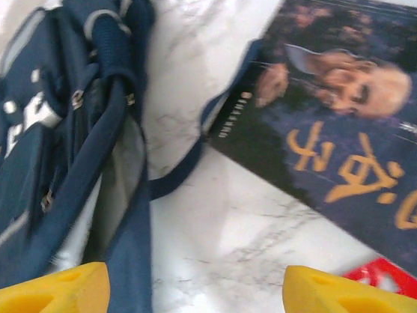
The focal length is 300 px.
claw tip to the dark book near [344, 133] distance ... 0.153 m.
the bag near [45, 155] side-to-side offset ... 0.140 m left.
